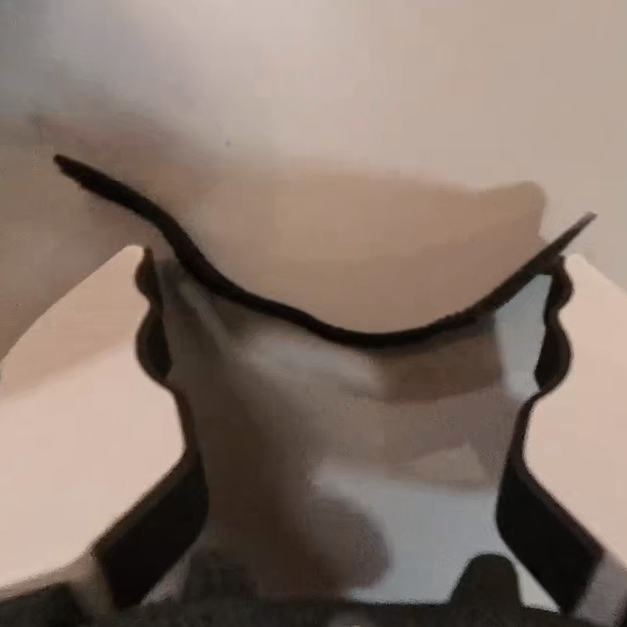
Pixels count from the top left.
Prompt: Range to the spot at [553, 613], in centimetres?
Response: Approx. 5.4 cm

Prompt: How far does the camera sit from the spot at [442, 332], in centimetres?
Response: Approx. 14.2 cm

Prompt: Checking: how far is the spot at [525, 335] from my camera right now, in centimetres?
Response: Approx. 13.9 cm

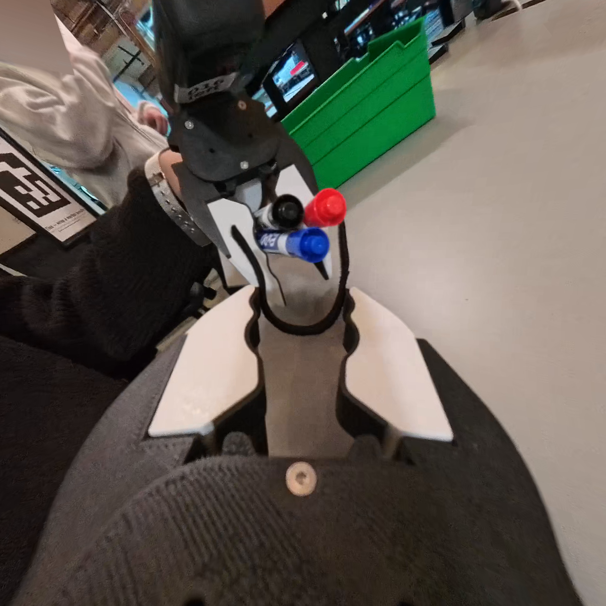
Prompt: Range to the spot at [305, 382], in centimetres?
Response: Approx. 19.8 cm

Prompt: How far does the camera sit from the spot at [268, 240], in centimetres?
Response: Approx. 17.4 cm

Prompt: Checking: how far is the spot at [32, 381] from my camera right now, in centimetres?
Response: Approx. 23.0 cm

